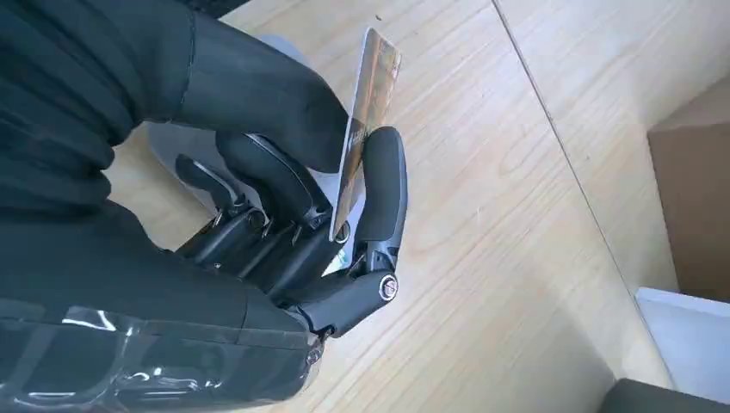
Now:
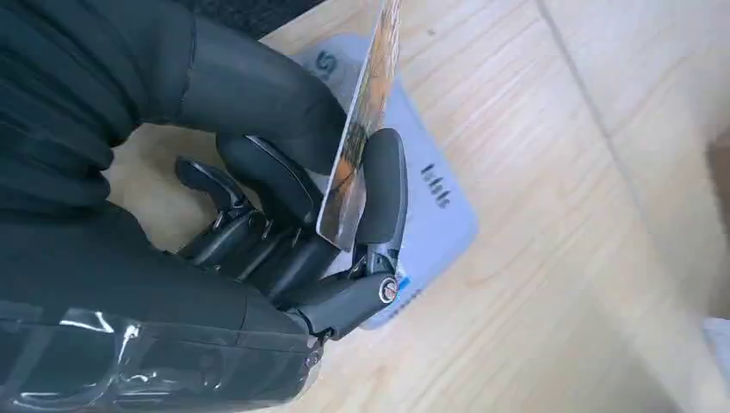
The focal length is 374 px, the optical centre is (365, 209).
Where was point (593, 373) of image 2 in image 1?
[528, 335]
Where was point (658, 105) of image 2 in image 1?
[602, 91]
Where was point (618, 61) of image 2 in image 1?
[564, 49]
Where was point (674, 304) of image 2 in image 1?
[607, 275]
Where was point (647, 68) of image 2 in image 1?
[592, 56]
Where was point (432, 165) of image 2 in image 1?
hidden
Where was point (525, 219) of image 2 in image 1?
[468, 194]
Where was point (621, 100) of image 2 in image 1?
[565, 85]
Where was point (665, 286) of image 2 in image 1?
[599, 258]
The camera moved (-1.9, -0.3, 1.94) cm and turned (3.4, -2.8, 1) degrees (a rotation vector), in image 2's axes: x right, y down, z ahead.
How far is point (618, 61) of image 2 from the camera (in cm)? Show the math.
Same point in image 1: (564, 49)
Lens distortion: small
With the camera's turn undone = (564, 49) rotated by (-3.4, 2.8, -1) degrees = (580, 67)
Parallax in x = 580 - 618 = -38 px
Pixels from centre = 580 - 365 = 215 px
Depth = (focal length * move right - pixels from centre * move ahead) / parallax = (374 * (-1.9) - 215 * 1.94) / (-38) = (-710.6 - 417.1) / (-38) = -1127.7 / (-38) = 29.7 cm
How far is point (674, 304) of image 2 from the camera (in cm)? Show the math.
Same point in image 1: (607, 275)
Lens distortion: small
With the camera's turn undone = (607, 275) rotated by (-3.4, 2.8, -1) degrees = (638, 296)
Parallax in x = 638 - 674 = -36 px
Pixels from centre = 638 - 365 = 273 px
Depth = (focal length * move right - pixels from centre * move ahead) / parallax = (374 * (-1.9) - 273 * 1.94) / (-36) = (-710.6 - 529.62) / (-36) = -1240.22 / (-36) = 34.5 cm
